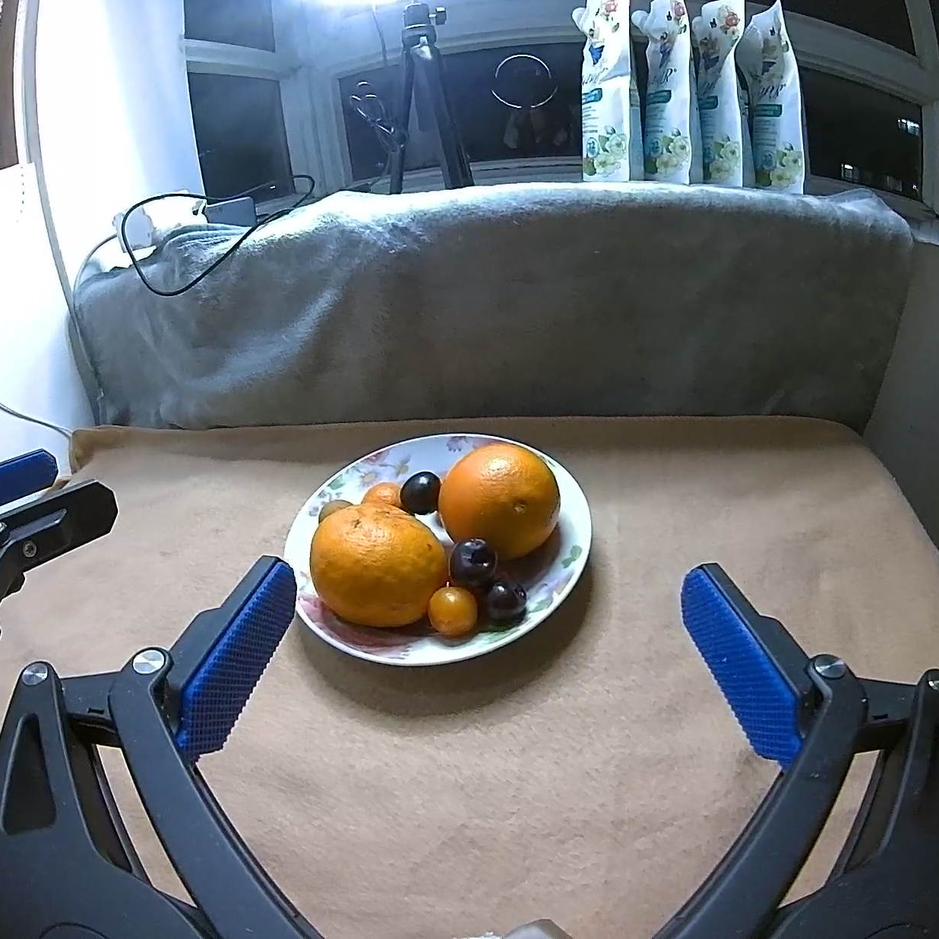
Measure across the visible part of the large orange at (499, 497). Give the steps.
Physical span ~ 6.3 cm
Endpoints: (446, 475), (556, 522)
Span in the image = sqrt((556 - 446)**2 + (522 - 475)**2) = 120 px
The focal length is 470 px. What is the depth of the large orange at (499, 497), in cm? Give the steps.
Distance = focal length * physical span / span in the image = 470 * 6.3 / 120 = 24.7 cm
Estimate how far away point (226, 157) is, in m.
0.725
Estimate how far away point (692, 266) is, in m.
0.281
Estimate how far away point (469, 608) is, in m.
0.205
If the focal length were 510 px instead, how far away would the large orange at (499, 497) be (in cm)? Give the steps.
Distance = focal length * physical span / span in the image = 510 * 6.3 / 120 = 26.8 cm
